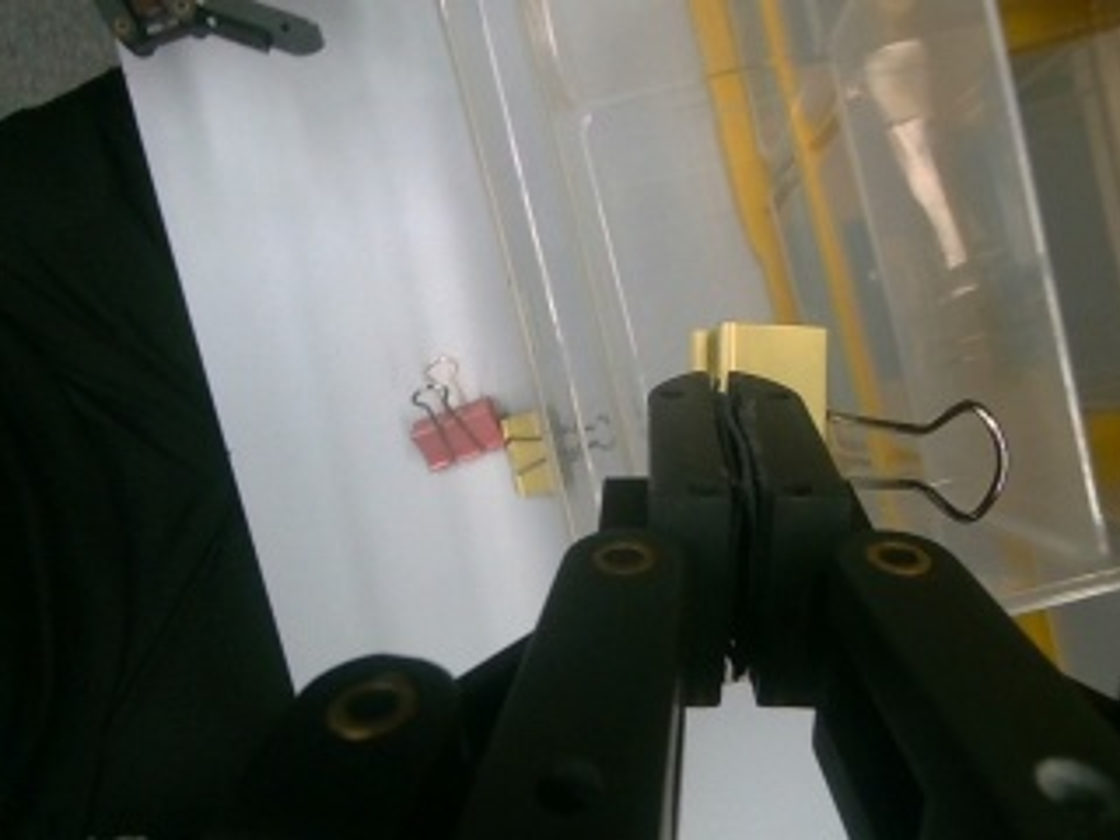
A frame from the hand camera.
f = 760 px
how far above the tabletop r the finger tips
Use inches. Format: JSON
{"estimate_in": 11.4}
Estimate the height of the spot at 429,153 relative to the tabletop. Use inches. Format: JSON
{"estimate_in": 0.0}
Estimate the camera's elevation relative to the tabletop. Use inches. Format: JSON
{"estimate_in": 15.8}
